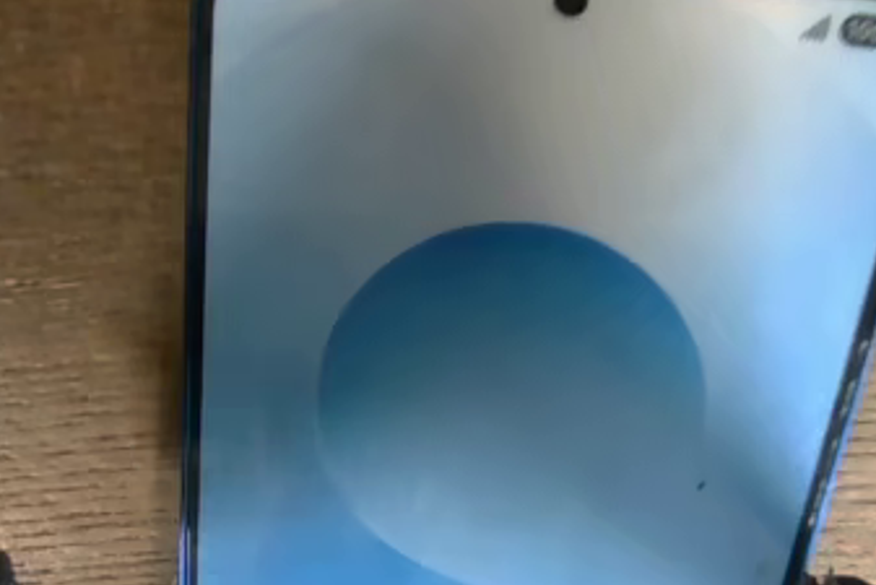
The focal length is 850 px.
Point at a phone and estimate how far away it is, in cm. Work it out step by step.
Position in the image: (562, 146)
Edges: (187, 347), (863, 366)
Apparent size = sqrt((863 - 187)**2 + (366 - 347)**2) = 676 px
True size ~ 7.6 cm
Depth = focal length * true size / apparent size = 850 * 7.6 / 676 = 9.6 cm
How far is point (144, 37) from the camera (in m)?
0.096
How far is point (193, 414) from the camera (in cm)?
10.1
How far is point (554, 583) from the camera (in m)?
0.103
